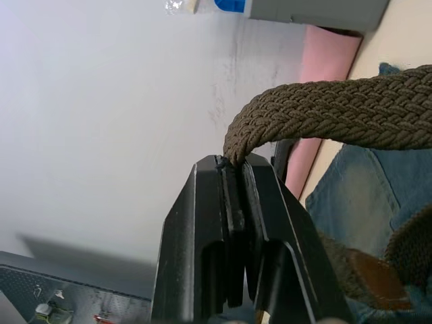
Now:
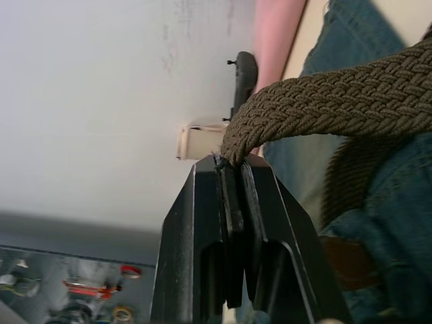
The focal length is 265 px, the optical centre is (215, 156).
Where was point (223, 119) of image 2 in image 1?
hidden
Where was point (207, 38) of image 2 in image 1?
[252, 94]
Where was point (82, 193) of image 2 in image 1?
[122, 229]
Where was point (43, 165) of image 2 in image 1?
[90, 201]
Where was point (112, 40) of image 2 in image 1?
[166, 95]
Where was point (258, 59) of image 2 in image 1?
hidden
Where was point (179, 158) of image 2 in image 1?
hidden
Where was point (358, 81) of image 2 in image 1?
on the gripper
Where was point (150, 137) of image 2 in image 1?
hidden
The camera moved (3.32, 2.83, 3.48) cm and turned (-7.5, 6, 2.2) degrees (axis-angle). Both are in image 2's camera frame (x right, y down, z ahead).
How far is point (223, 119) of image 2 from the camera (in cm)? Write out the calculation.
Match in image 1: hidden, so can't triangulate
Depth by eye ≈ 72.5 cm
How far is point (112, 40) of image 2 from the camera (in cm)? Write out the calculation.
Match in image 1: (166, 95)
Lens distortion: small
With the camera's turn undone = (166, 95) rotated by (7.5, -6, -2.2) degrees = (131, 58)
Parallax in x = 131 − 112 = 19 px
Pixels from centre = 131 − 215 = -84 px
Depth = (focal length × move right − pixels from centre × move ahead) ÷ parallax = (265 × 3.32 − (-84) × 3.48) ÷ 19 = (879.8 − (-292.32)) ÷ 19 = 1172.12 ÷ 19 = 61.7 cm
